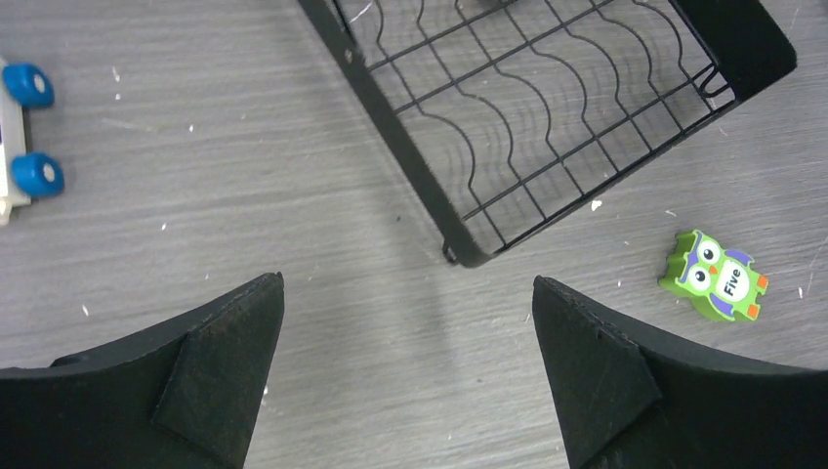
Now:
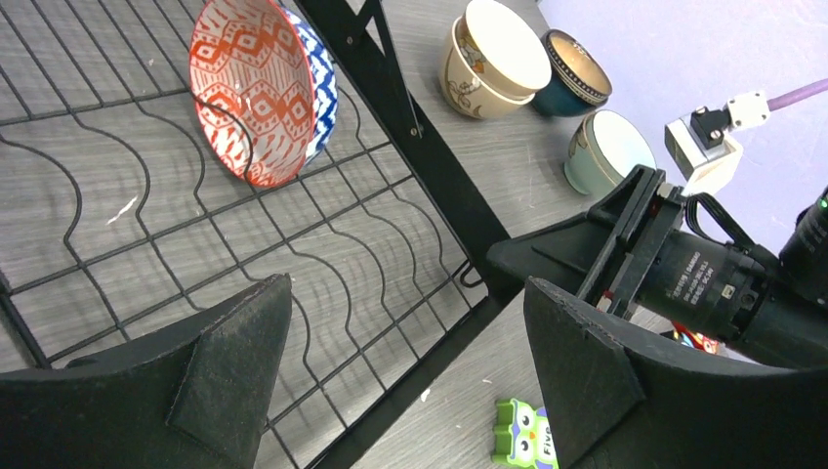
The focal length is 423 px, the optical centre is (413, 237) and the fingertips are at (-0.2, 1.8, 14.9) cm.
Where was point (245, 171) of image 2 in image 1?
out of view
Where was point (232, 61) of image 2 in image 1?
out of view
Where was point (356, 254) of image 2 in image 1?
[562, 73]
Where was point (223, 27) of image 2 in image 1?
out of view
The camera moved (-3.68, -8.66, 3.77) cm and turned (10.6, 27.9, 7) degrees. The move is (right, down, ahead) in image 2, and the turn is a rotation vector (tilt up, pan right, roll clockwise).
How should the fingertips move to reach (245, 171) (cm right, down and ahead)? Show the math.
In image 1: out of view, so can't triangulate
Depth ≈ 29.3 cm
Right of the camera = (x - centre x) * depth / focal length = (245 - 413) * 29.3 / 423 = -11.6 cm
Down from the camera = (y - centre y) * depth / focal length = (171 - 237) * 29.3 / 423 = -4.6 cm
From the fingertips = (right, down, depth) - fingertips = (-11.6, -4.6, 29.3) - (-0.2, 1.8, 14.9) = (-11.4, -6.4, 14.4) cm
Is that point where the fingertips would close? no
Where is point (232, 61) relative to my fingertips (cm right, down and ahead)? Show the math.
In image 1: out of view, so can't triangulate
Depth ≈ 28.3 cm
Right of the camera ≈ -12.2 cm
Down from the camera ≈ -11.9 cm
From the fingertips = (right, down, depth) - fingertips = (-12.2, -11.9, 28.3) - (-0.2, 1.8, 14.9) = (-12.0, -13.7, 13.4) cm
Is that point where the fingertips would close? no
